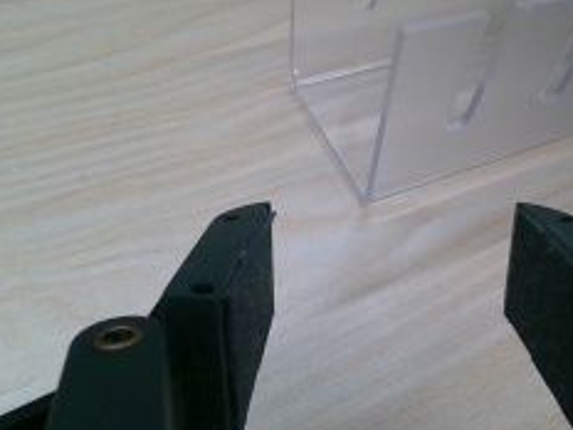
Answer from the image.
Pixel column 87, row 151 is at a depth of 19.8 cm.
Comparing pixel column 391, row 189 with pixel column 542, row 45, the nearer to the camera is pixel column 542, row 45.
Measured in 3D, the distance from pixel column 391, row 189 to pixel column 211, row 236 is 9.8 cm.
